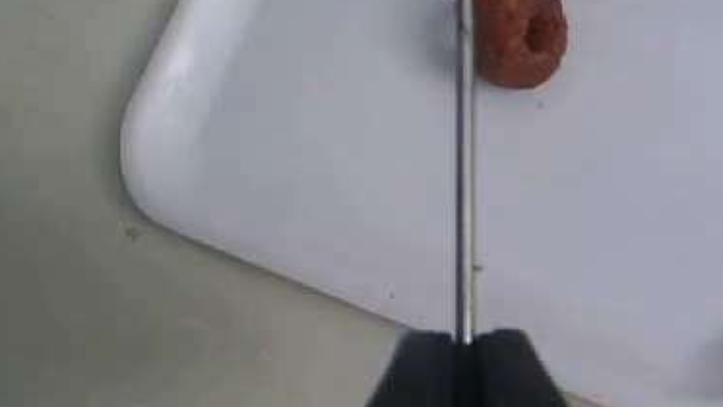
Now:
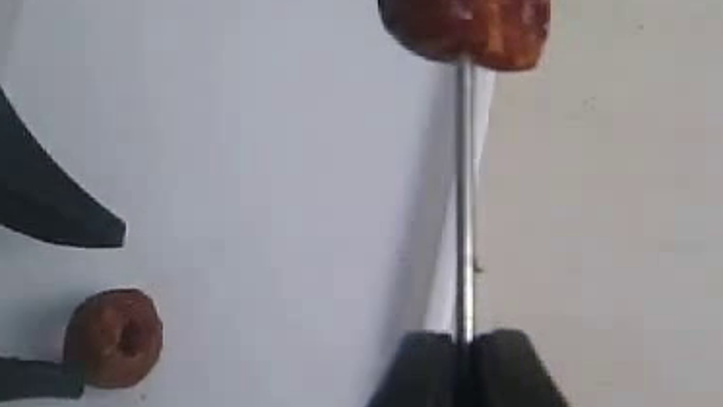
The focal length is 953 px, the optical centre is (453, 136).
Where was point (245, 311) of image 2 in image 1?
[660, 21]
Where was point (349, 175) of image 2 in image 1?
out of view
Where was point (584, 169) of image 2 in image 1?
out of view
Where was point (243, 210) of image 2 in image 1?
out of view
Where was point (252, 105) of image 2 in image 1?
out of view
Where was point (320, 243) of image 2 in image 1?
out of view
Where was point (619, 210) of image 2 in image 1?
out of view
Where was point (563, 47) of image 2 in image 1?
out of view
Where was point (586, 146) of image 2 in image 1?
out of view
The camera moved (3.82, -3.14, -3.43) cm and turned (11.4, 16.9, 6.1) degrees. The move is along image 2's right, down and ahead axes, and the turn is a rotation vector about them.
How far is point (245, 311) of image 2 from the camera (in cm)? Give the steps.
In image 1: (660, 21)
Lens distortion: small
Corrected for the turn = (660, 21) rotated by (-11.4, -16.9, -6.1) degrees = (372, 207)
Parallax in x = 372 − 245 = 127 px
Pixels from centre = 372 − 453 = -81 px
Depth = (focal length × move right − pixels from centre × move ahead) / parallax = (953 × 3.82 − (-81) × (-3.43)) / 127 = (3640.46 − 277.83) / 127 = 3362.63 / 127 = 26.5 cm
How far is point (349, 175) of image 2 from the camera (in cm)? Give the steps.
In image 1: out of view, so can't triangulate
Depth ≈ 28.4 cm
